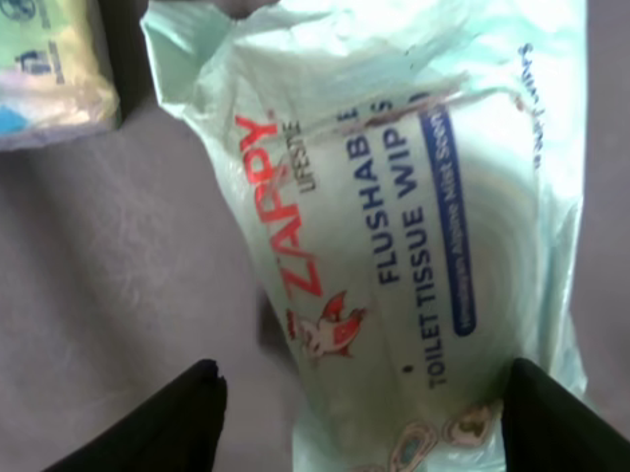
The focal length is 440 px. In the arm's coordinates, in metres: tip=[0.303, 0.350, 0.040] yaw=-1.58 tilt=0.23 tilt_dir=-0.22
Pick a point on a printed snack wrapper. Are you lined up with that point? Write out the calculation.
Printed snack wrapper: at (12, 87)
Going straight down, the gripper lands at: (336, 344)
Error right in the picture ≈ -0.052 m
Error up in the picture ≈ 0.061 m
Picture right, in the arm's axes = (cos(yaw), sin(yaw)) = (cos(-1.58), sin(-1.58)) = (-0.009, -1.000)
Picture up, in the arm's axes = (-sin(yaw), cos(yaw)) = (1.000, -0.009)
Move = error right * picture right + error up * picture up = -0.052 * (-0.009, -1.000) + 0.061 * (1.000, -0.009) = (0.061, 0.051) m
Target = tip + move = (0.303, 0.350) + (0.061, 0.051) = (0.364, 0.401) m
Distance to move = sqrt(0.061^2 + 0.051^2) = 0.080 m
Lined up (within 0.02 m)? 0.080 >= 0.02, so no
